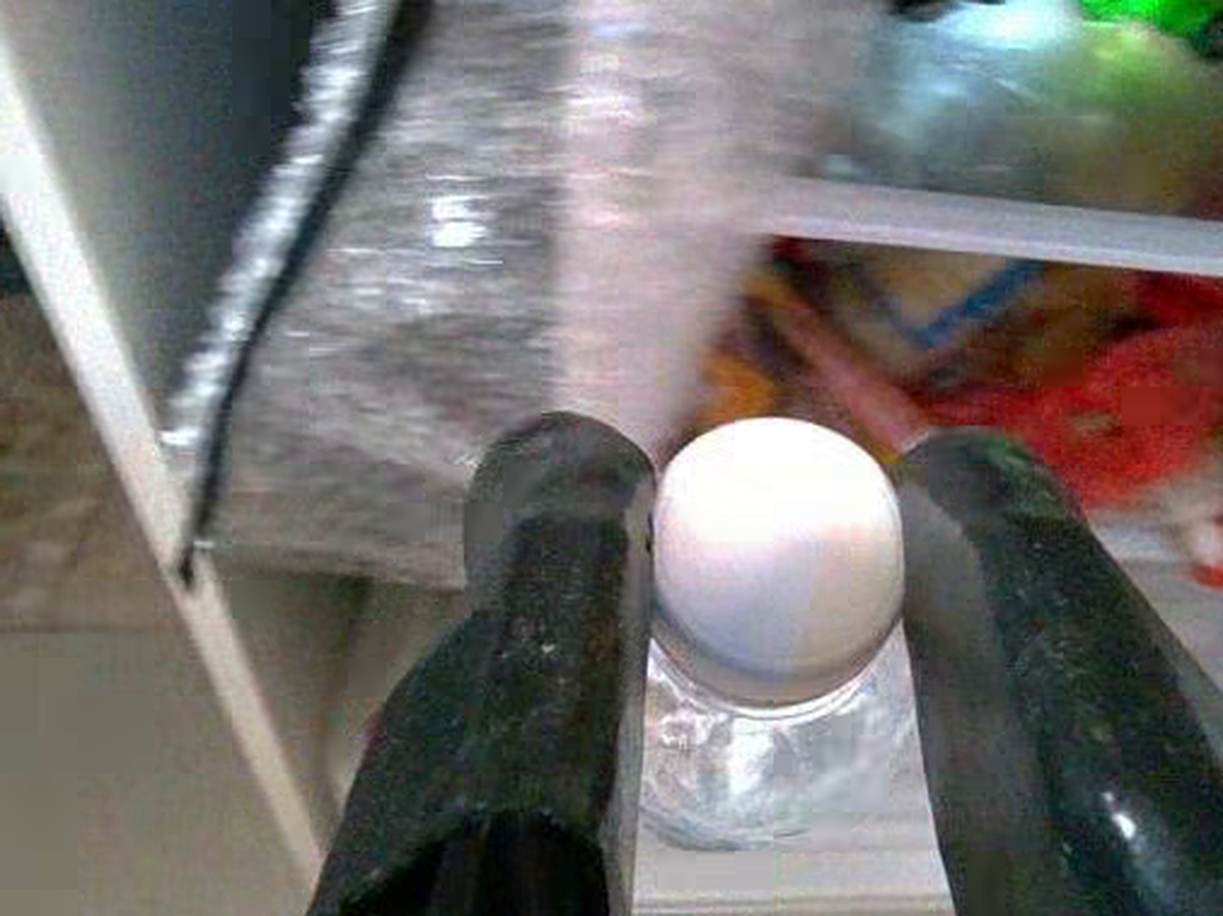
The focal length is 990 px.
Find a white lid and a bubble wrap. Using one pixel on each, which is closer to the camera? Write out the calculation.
White lid: pixel (779, 564), depth ≈ 8.9 cm
Bubble wrap: pixel (537, 245), depth ≈ 24.3 cm
Compare the depths: 8.9 < 24.3
Answer: white lid
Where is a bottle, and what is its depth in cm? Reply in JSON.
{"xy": [806, 503], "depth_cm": 9.2}
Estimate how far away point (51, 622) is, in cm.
89.1
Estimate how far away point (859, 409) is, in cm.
57.5
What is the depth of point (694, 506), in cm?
9.2
